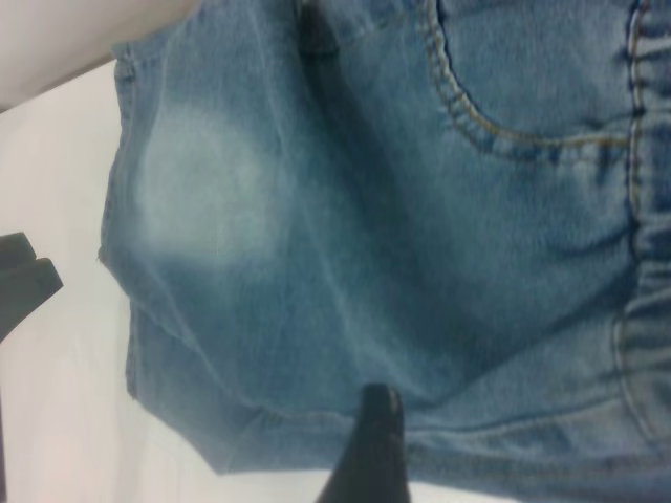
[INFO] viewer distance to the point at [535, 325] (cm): 26.6
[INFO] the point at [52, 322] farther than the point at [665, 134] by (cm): 39.1
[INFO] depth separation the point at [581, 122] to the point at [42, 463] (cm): 42.7
